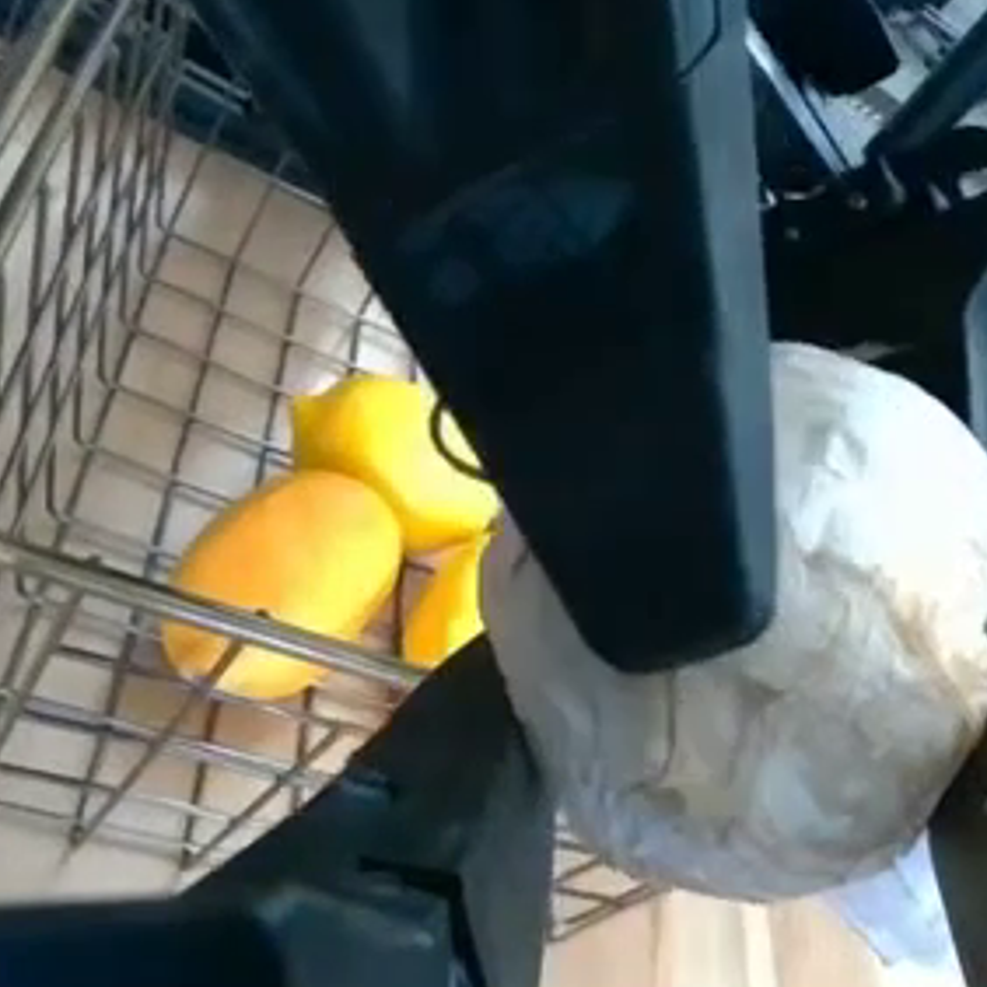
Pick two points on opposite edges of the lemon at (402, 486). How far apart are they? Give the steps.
Physical size ≈ 5.9 cm
Opposite edges: (338, 386), (441, 548)
Size in pixels = √((441 - 338)² + (548 - 386)²) = 192 px
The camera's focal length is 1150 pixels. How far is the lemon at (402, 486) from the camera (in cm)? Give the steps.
Depth = focal length × physical size / size in pixels = 1150 × 5.9 / 192 = 35.3 cm
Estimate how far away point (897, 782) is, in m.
0.08
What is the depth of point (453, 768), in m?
0.08
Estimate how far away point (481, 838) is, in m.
0.07
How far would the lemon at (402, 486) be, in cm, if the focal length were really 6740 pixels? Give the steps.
Depth = focal length × physical size / size in pixels = 6740 × 5.9 / 192 = 207.1 cm
